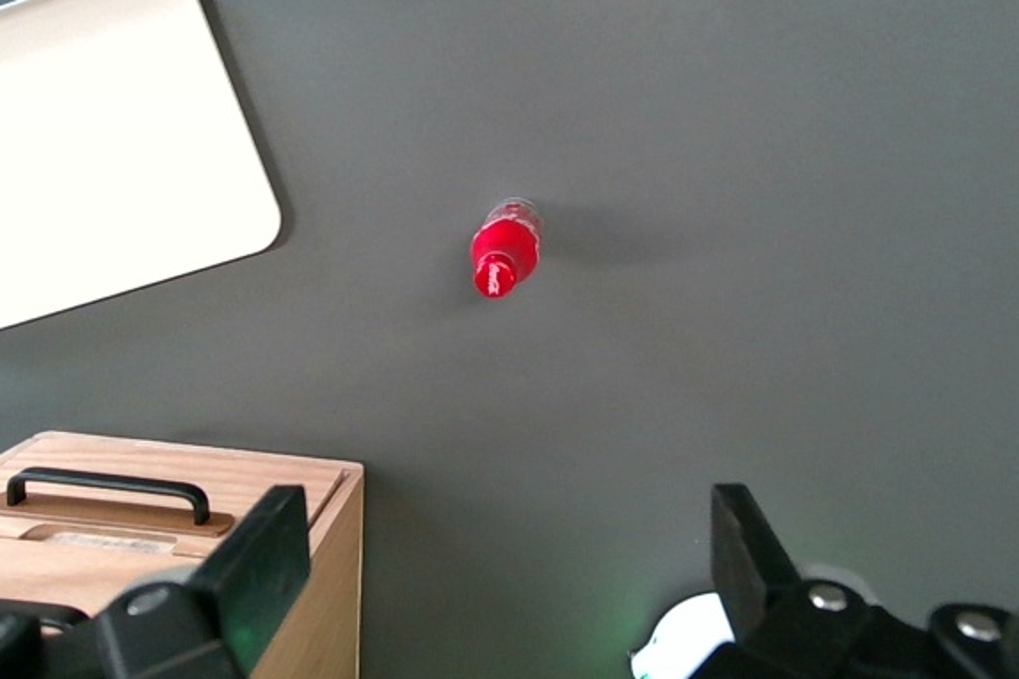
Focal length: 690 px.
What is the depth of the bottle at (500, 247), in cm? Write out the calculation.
Actual span ≈ 5.0 cm
Opposite edges: (472, 247), (537, 247)
Span in the image = 537 - 472 = 65 px
Distance = focal length * actual span / span in the image = 690 * 5.0 / 65 = 53.1 cm
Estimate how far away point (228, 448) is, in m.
0.68
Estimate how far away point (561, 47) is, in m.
0.59
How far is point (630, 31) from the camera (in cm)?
58.5
